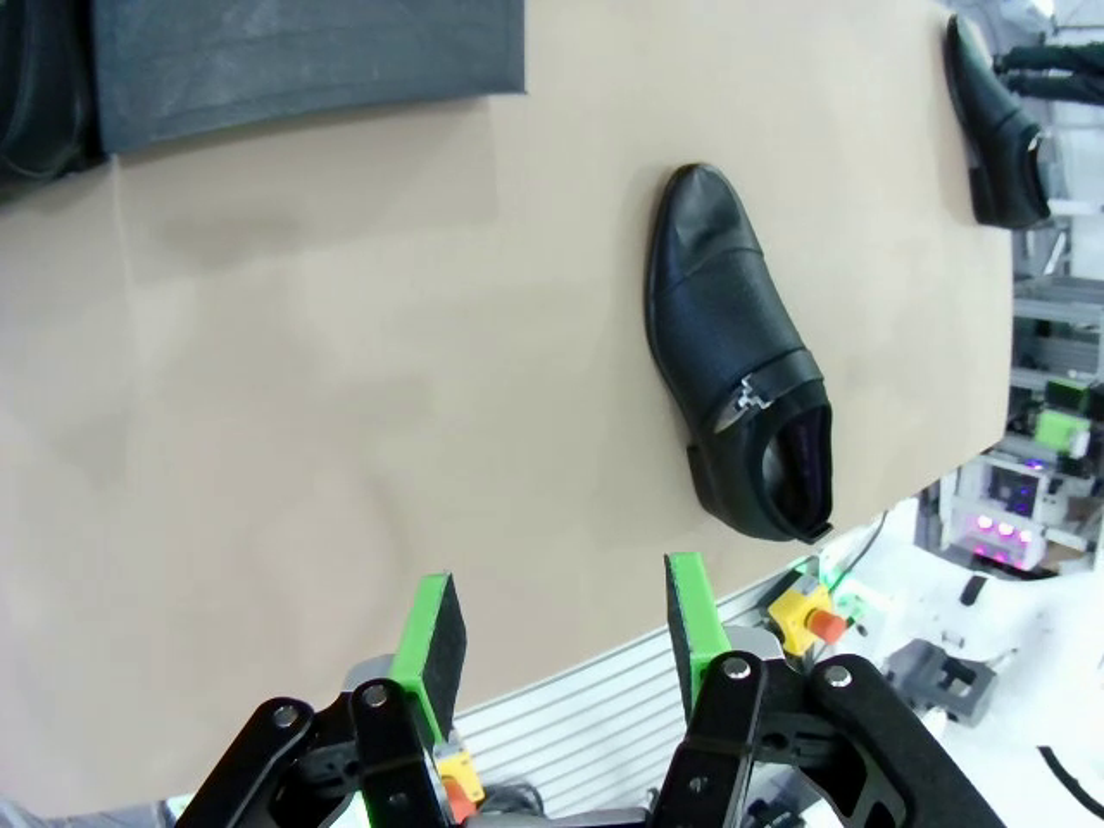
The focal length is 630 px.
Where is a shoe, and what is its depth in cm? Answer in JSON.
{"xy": [742, 375], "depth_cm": 39.4}
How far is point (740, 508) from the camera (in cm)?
42.6
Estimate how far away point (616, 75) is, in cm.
38.2
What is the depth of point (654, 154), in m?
0.41
